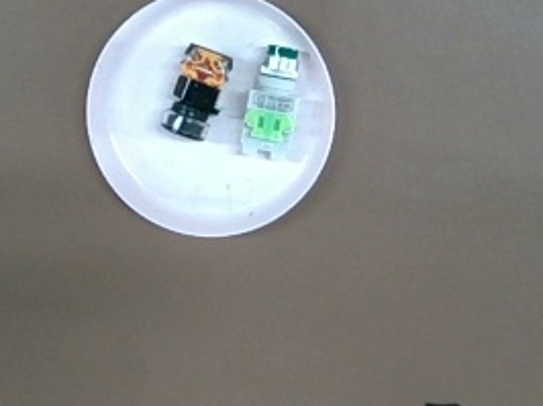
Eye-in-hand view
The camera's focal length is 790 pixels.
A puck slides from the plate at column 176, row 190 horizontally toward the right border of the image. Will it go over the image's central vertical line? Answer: yes
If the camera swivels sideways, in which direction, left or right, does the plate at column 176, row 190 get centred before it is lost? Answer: left
